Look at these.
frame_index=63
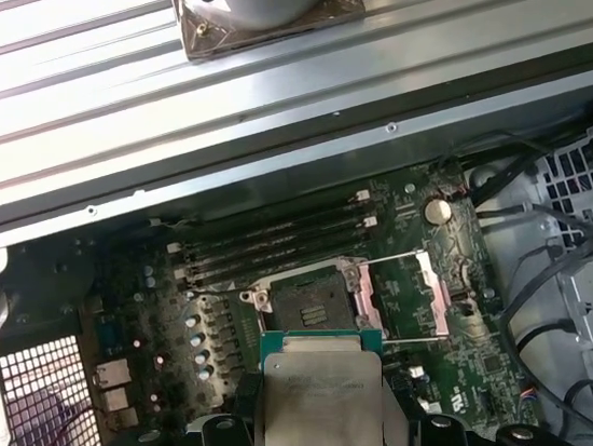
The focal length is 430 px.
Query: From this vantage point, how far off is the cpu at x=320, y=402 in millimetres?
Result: 153 millimeters
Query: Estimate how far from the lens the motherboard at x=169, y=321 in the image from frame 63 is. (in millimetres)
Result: 331 millimeters
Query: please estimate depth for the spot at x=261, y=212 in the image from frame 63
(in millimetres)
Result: 336 millimeters
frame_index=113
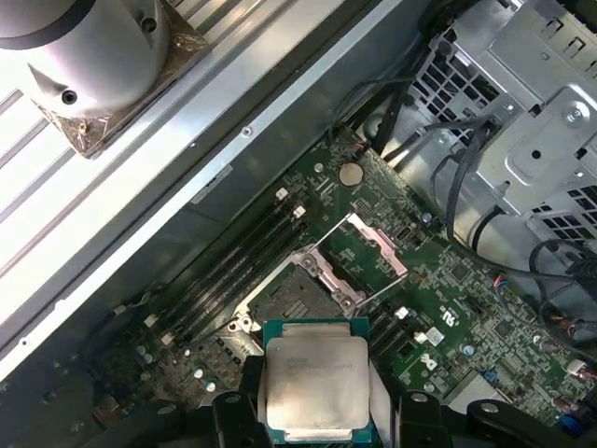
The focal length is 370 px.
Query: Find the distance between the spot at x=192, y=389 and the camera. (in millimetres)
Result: 306 millimeters
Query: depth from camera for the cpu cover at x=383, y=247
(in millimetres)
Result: 278 millimeters
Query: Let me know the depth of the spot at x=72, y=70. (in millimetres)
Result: 279 millimeters
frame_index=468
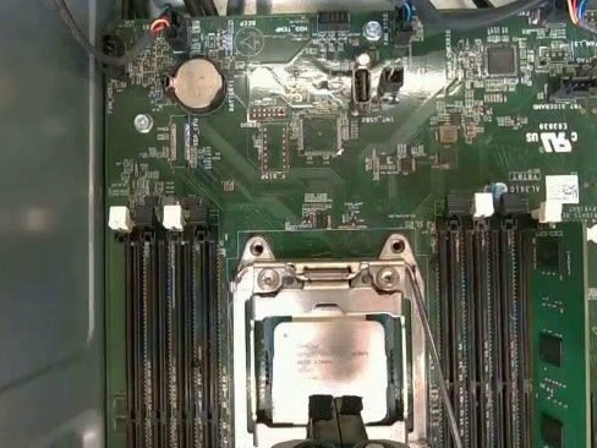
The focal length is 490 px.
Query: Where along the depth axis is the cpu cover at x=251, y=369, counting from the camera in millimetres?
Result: 189 millimeters
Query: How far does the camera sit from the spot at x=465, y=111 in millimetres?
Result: 194 millimeters
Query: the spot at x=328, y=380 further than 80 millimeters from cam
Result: yep
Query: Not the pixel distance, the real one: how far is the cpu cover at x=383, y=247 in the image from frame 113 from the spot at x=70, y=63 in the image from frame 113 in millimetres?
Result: 270 millimeters
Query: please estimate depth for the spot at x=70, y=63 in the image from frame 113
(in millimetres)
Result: 272 millimeters
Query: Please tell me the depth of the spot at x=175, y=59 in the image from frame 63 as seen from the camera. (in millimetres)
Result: 375 millimeters
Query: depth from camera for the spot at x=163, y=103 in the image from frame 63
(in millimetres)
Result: 372 millimeters
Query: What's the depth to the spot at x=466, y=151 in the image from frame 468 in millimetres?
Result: 193 millimeters
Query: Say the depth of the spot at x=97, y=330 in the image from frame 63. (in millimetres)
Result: 320 millimeters
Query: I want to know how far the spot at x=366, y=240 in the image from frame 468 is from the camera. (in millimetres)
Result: 193 millimeters
